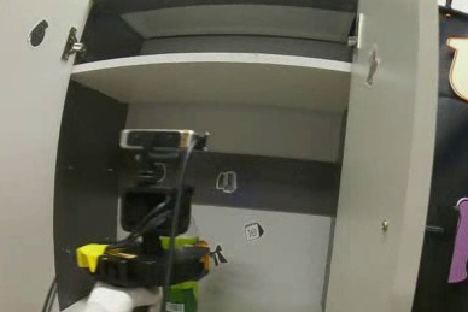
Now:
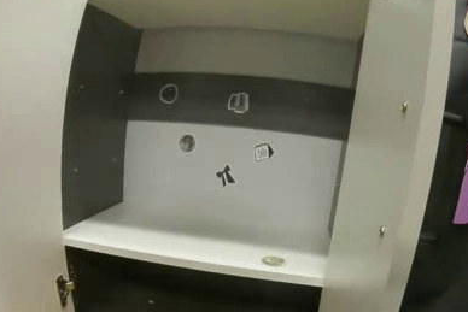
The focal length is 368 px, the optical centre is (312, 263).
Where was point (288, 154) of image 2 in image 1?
[278, 233]
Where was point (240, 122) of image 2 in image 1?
[229, 201]
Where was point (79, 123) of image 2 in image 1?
[68, 200]
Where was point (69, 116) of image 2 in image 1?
[58, 195]
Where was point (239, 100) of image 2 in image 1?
[227, 179]
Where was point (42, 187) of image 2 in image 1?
[36, 259]
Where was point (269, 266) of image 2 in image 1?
out of view
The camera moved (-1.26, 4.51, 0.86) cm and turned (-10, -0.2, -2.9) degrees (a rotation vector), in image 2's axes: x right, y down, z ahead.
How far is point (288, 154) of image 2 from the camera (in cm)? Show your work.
Same point in image 1: (278, 233)
Lens distortion: too large to triangulate
Estimated depth ~ 69.2 cm
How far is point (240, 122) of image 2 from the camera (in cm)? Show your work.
Same point in image 1: (229, 201)
Lens distortion: too large to triangulate
Estimated depth ~ 66.3 cm
